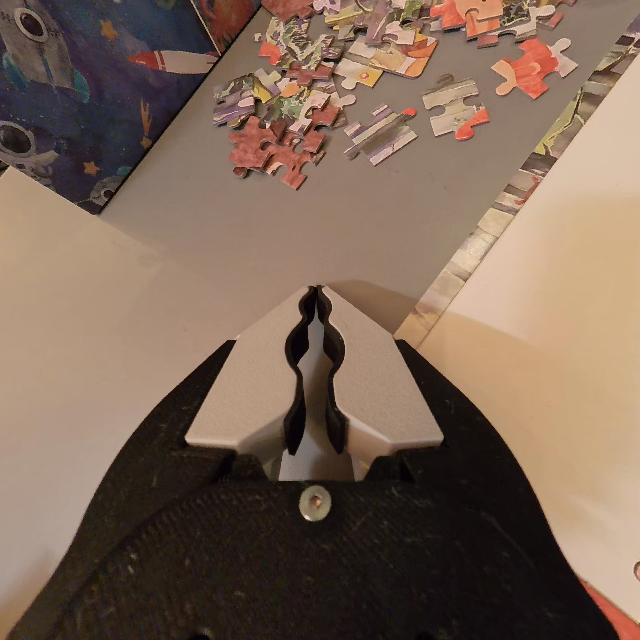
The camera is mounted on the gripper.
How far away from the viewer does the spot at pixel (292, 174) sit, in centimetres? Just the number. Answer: 17.0
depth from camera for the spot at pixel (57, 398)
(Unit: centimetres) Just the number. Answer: 16.5
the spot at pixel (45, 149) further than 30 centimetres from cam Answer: No
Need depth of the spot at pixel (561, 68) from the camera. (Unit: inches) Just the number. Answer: 6.1
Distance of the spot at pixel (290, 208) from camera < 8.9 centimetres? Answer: No
